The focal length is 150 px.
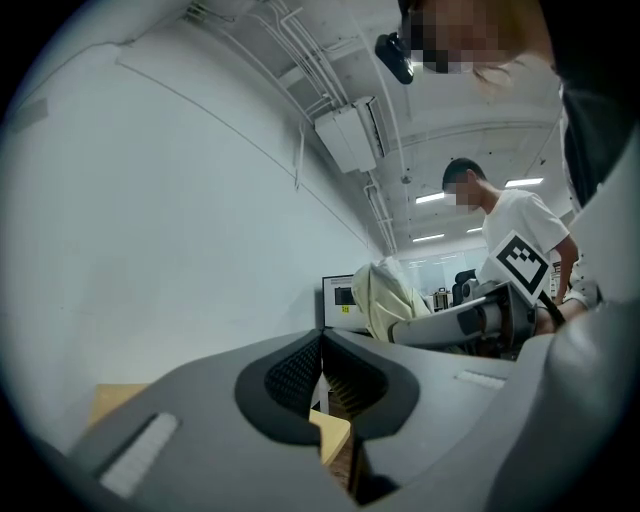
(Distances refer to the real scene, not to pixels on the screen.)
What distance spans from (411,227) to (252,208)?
21.166 ft

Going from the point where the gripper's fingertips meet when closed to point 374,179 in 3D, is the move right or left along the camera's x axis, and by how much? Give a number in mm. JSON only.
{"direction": "right", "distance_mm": 903}

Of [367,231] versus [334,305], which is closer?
[334,305]

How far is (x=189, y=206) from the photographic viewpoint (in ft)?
1.802

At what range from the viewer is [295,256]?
3.818 feet

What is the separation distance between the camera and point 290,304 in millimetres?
1027

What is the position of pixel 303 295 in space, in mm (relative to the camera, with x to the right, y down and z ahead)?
(-129, 320, 1172)

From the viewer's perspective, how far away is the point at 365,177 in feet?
10.209

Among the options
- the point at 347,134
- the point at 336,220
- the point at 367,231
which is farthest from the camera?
the point at 367,231

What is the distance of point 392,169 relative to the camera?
2.976 meters

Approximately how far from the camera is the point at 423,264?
223.90 inches

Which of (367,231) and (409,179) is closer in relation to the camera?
(409,179)

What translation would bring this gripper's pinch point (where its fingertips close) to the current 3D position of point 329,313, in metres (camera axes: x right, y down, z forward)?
(0.070, 0.412, 1.047)

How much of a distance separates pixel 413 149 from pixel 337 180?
178.6 cm

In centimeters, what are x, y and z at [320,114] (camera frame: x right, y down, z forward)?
(1.0, -179.2, 150.7)

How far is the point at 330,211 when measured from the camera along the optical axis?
1927mm

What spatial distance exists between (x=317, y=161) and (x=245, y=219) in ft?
5.023

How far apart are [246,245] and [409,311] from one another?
0.846m

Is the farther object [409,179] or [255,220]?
[409,179]

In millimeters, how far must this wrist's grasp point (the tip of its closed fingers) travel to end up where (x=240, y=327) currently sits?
774

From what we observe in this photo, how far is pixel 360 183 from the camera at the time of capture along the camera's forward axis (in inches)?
131.52

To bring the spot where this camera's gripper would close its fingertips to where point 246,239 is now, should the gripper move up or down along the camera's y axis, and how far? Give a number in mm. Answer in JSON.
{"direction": "up", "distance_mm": 143}

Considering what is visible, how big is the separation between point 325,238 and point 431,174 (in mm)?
3478

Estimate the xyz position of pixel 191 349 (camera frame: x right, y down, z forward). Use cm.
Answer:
(-53.5, 39.4, 45.5)

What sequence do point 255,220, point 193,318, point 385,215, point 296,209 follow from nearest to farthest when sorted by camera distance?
point 193,318
point 255,220
point 296,209
point 385,215

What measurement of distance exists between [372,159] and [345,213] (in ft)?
3.084

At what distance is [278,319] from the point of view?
90.9 centimetres
